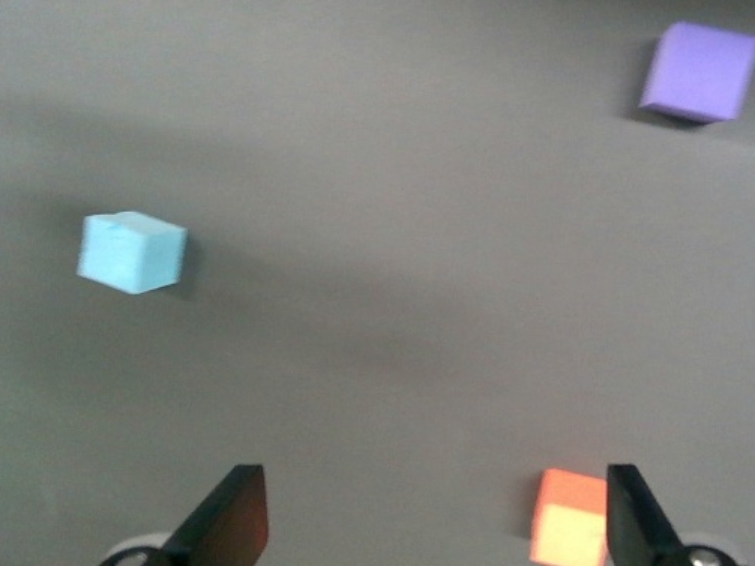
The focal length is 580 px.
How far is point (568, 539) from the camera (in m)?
0.534
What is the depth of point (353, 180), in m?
0.553
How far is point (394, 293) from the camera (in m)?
0.570
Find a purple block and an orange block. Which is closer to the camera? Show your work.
Purple block: pixel (701, 71), depth: about 44.3 cm
Orange block: pixel (569, 520), depth: about 52.9 cm
Depths: 44.3 < 52.9
Answer: purple block
